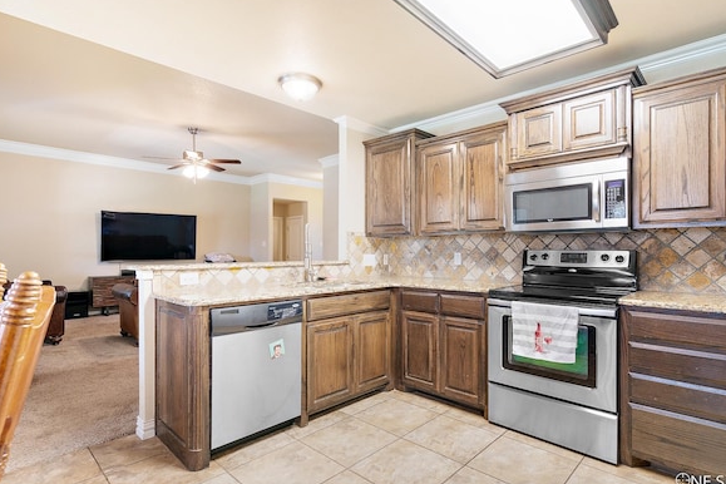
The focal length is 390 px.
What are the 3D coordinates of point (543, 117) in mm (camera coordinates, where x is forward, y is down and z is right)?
(2697, -863, 1252)

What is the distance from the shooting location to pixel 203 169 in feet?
18.9

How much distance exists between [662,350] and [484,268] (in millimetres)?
1528

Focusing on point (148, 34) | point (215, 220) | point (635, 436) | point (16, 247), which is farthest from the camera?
point (215, 220)

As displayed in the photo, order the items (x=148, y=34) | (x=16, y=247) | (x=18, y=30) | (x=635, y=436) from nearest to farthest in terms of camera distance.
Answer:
1. (x=635, y=436)
2. (x=148, y=34)
3. (x=18, y=30)
4. (x=16, y=247)

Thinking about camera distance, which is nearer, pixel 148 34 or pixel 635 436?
pixel 635 436

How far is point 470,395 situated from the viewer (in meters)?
2.76

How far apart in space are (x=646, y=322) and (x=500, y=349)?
0.85 m

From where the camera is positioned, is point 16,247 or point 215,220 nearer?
point 16,247

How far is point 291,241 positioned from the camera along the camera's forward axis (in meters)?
10.2

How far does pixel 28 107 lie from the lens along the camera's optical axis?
456cm

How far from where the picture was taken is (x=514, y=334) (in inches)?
96.7

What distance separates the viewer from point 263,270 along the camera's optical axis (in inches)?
123

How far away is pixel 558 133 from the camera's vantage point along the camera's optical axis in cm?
262

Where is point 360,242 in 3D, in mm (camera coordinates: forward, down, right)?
(3898, 7, -21)

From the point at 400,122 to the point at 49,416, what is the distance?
372 cm

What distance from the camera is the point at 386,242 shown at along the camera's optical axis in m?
4.12

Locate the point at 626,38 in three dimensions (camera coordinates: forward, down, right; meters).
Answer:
(2.36, -1.23, 1.60)

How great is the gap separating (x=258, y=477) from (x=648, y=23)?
10.8 ft

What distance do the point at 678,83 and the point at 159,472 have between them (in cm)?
360

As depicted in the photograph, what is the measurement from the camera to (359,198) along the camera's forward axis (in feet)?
12.9

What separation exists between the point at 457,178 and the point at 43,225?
6724mm
